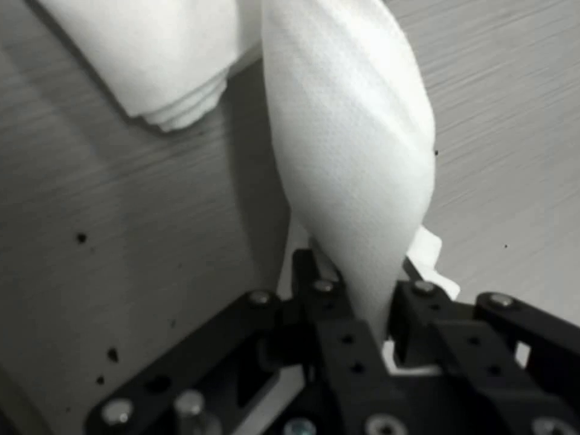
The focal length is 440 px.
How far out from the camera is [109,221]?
0.172m

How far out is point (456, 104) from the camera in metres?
0.240

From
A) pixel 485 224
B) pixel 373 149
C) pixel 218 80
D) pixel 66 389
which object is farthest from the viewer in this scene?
pixel 485 224

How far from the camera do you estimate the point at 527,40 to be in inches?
9.79

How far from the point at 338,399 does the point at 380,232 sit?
65 mm

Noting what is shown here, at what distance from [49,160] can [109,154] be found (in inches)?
0.81

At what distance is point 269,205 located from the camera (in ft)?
0.671

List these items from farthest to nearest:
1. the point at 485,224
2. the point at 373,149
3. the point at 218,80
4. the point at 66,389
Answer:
the point at 485,224 > the point at 66,389 > the point at 218,80 > the point at 373,149

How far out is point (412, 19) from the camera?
0.210m

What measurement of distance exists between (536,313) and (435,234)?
5.65 inches

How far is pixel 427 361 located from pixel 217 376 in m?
0.056

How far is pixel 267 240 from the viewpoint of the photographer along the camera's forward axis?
21.0 cm

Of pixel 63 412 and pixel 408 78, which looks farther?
pixel 63 412

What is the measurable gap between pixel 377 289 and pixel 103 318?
0.383ft

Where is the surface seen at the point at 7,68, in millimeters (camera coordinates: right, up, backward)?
(-93, 49, -141)

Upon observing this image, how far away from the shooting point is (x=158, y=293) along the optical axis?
0.631ft

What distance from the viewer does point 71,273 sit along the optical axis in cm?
17.2

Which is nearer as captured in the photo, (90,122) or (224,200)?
(90,122)

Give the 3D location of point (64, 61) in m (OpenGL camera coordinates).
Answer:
(-0.077, 0.054, -0.148)

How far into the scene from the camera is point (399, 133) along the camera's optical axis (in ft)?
0.432

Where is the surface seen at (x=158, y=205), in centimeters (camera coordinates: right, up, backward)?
(-5.4, 0.5, -18.0)

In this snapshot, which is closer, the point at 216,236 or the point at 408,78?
the point at 408,78
